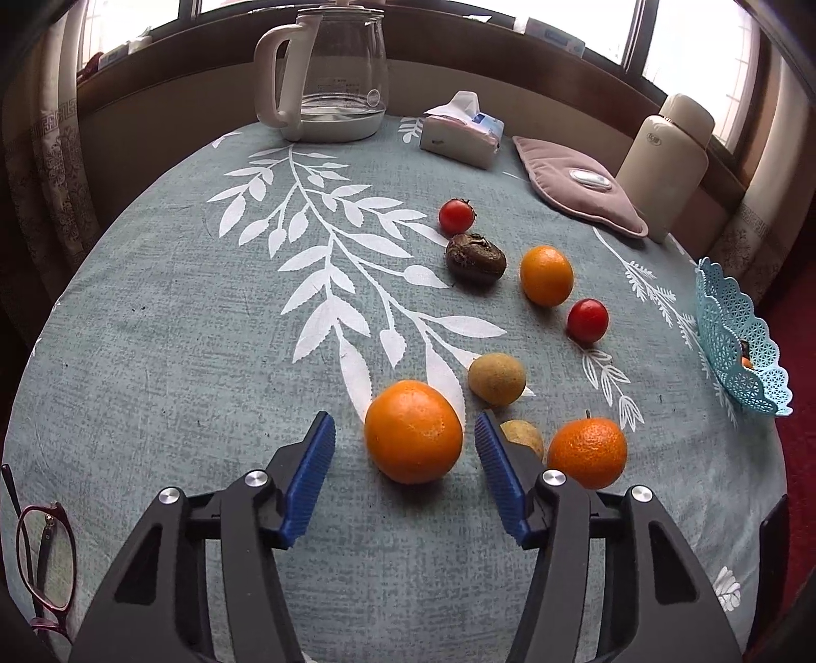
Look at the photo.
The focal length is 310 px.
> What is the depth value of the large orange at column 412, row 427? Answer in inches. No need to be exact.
about 4in
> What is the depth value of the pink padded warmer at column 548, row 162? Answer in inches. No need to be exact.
about 13in
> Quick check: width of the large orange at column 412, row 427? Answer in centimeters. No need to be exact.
about 4cm
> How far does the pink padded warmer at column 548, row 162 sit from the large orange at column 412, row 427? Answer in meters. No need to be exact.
about 0.40m
